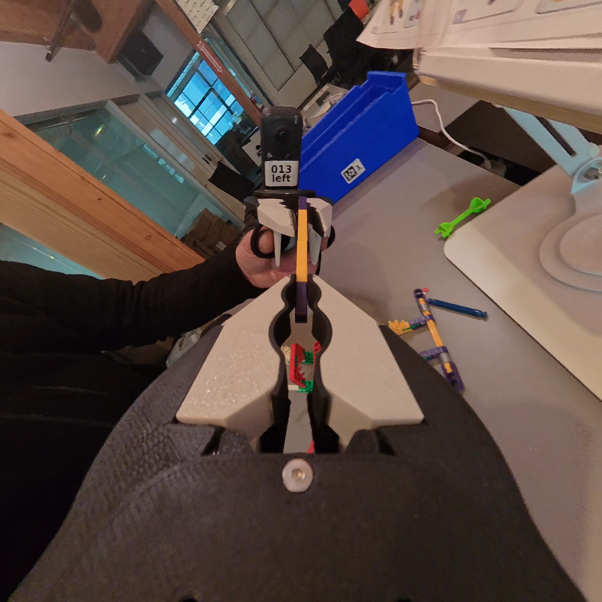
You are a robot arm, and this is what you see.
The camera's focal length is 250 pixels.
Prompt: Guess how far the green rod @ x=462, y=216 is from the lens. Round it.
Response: 12 inches

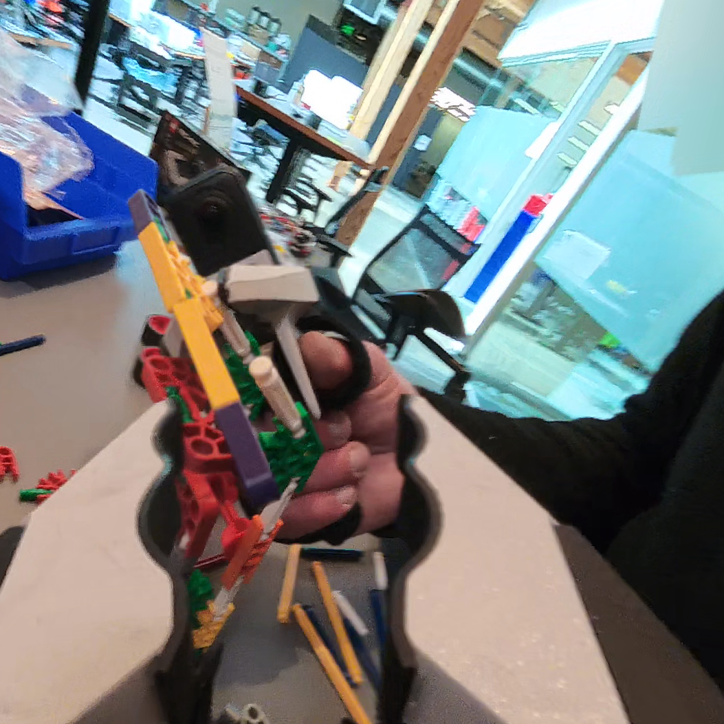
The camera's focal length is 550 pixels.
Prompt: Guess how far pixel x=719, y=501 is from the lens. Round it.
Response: 11 inches

